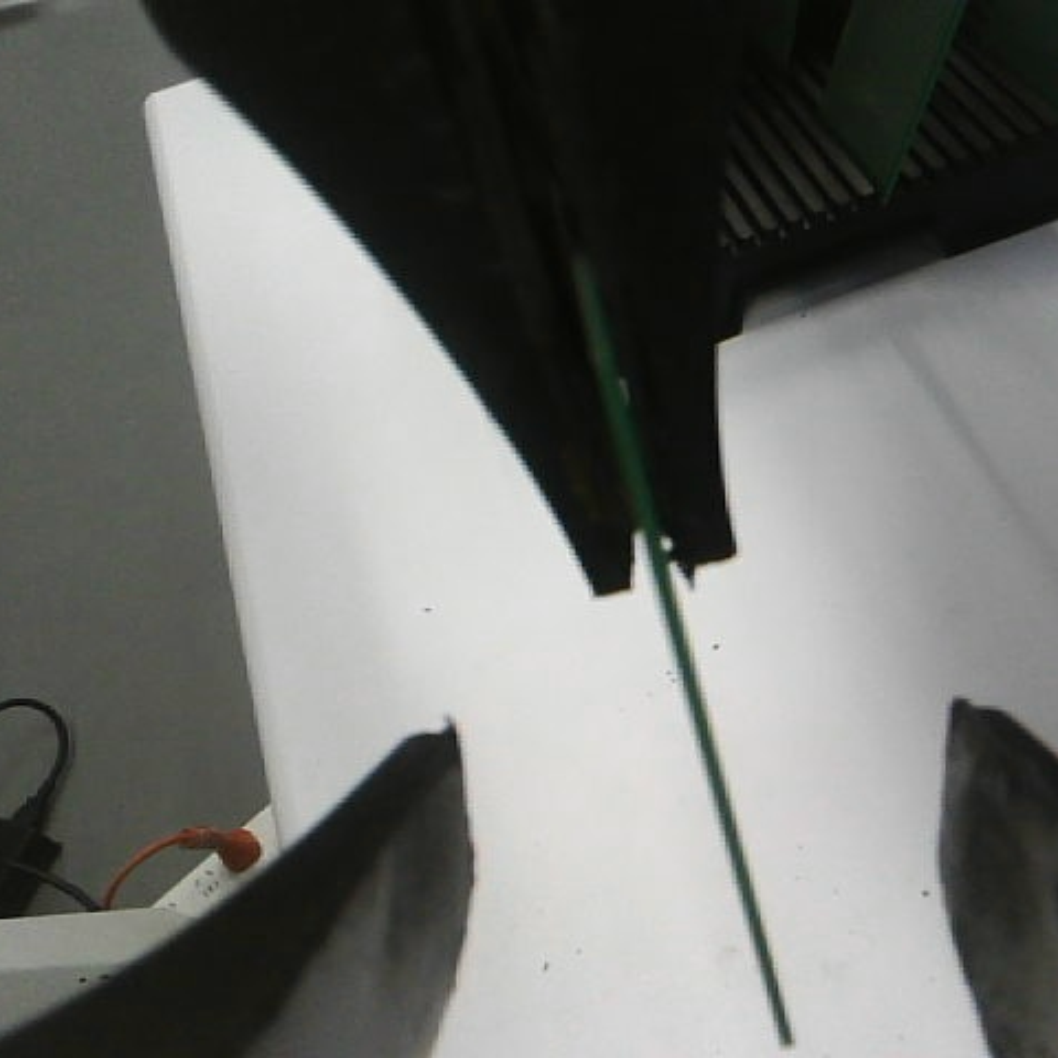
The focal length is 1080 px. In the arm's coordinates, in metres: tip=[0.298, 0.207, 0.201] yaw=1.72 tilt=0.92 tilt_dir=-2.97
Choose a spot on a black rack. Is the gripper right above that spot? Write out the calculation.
Black rack: at (995, 166)
Spot straight below the gripper: (739, 1033)
Gap right in the image: about 0.103 m
Gap up in the image: about 0.277 m
Image right, in the arm's axes = (cos(yaw), sin(yaw)) = (cos(1.72), sin(1.72)) = (-0.149, 0.989)
Image up, in the arm's axes = (-sin(yaw), cos(yaw)) = (-0.989, -0.149)
Move = gap right * image right + gap up * image up = 0.103 * (-0.149, 0.989) + 0.277 * (-0.989, -0.149) = (-0.289, 0.061) m
New position = tip + move = (0.298, 0.207) + (-0.289, 0.061) = (0.009, 0.268) m
Distance to move = sqrt((-0.289)^2 + 0.061^2) = 0.295 m
Lined up (within 0.02 m)? 0.295 >= 0.02, so no
